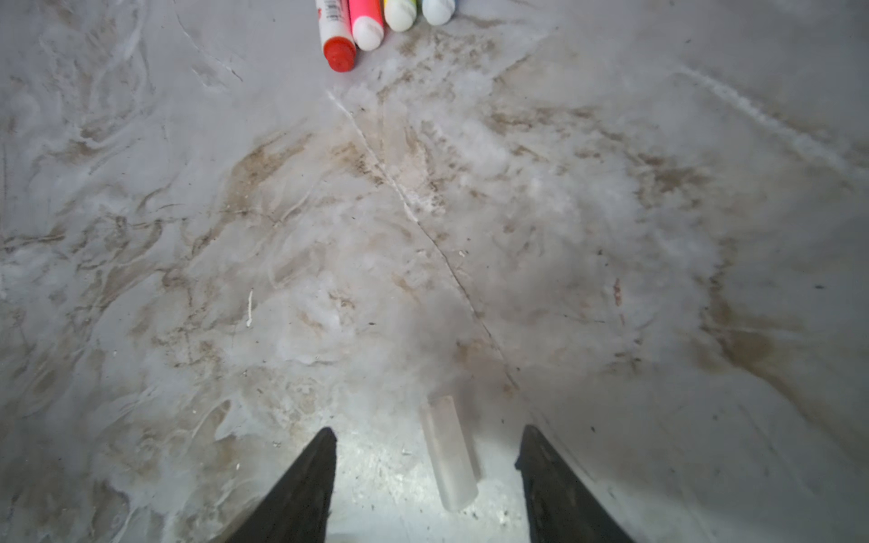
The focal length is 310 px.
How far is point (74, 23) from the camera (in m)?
0.241
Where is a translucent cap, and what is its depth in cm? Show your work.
Location: (449, 452)
Opposite edges: (430, 458), (469, 448)
Size in pixels = √((469 − 430)² + (458 − 448)²) = 40 px
Physical size ≈ 1.8 cm
Distance = focal length × physical size / size in pixels = 310 × 1.8 / 40 = 13.9 cm
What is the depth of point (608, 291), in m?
0.118
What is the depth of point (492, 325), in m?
0.129
